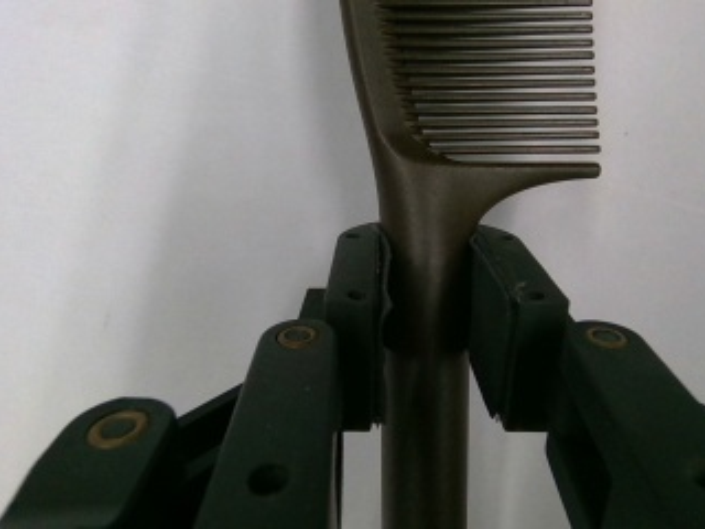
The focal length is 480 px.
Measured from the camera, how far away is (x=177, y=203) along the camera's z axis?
0.421 ft

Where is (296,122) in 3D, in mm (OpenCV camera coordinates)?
(-14, -37, 125)

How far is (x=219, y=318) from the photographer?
0.129 meters

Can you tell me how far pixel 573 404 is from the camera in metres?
0.067

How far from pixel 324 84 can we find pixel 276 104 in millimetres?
13

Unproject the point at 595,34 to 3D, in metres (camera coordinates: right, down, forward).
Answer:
(0.062, -0.059, 0.117)

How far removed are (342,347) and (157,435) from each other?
3.0 cm

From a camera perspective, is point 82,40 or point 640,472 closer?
point 640,472

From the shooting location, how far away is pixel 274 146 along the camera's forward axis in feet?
0.412

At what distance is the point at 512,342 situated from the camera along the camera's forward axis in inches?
2.89

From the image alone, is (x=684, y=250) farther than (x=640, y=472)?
Yes

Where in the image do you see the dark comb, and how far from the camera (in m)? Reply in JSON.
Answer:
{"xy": [443, 208], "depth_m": 0.092}

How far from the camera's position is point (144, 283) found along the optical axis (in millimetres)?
130

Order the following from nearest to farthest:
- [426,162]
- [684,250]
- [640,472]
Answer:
[640,472] < [426,162] < [684,250]

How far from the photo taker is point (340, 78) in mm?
123

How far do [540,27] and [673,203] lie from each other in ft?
0.192

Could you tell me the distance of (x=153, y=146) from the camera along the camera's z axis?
0.128 m

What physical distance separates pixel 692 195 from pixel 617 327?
0.233 ft
